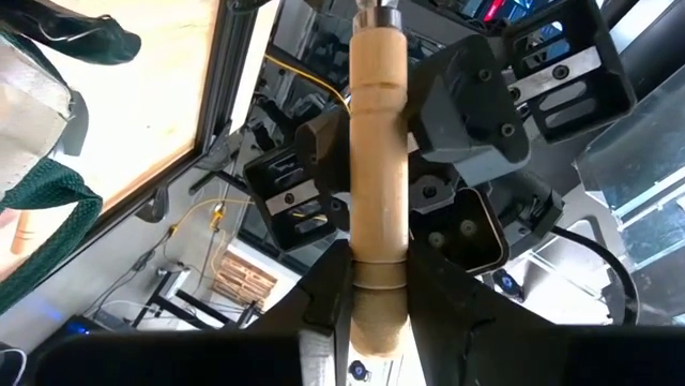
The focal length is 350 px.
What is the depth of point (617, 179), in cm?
228.5
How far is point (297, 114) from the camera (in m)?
3.432
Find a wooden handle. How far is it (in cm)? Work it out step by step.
Location: (379, 172)
Opposite edges: (378, 28), (378, 355)
Apparent size = 355 - 28 = 327 px
Physical size ≈ 9.0 cm
Depth = focal length * physical size / apparent size = 350 * 9.0 / 327 = 9.6 cm
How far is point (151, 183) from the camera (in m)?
0.543
